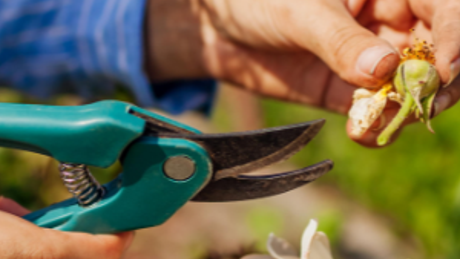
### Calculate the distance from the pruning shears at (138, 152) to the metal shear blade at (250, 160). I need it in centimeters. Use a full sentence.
The distance of the pruning shears at (138, 152) from the metal shear blade at (250, 160) is about 4.2 cm.

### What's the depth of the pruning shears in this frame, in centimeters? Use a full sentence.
The range from the camera to the pruning shears is 32.7 cm.

